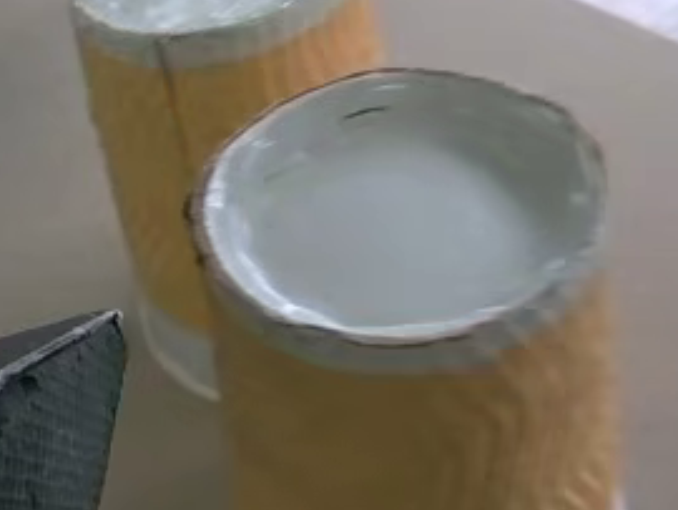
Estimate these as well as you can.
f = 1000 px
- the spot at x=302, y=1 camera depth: 16.2 centimeters
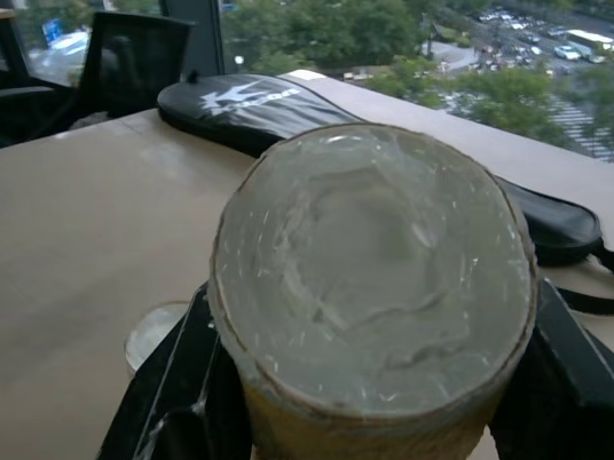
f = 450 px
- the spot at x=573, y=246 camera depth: 37.3 centimeters
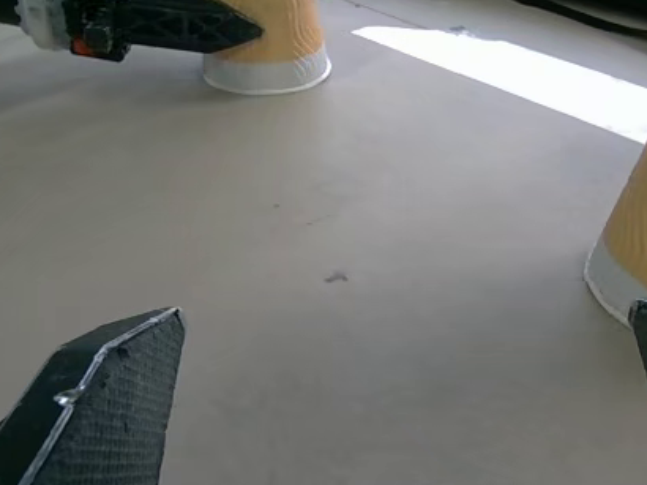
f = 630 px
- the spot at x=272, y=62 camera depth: 34.6 centimeters
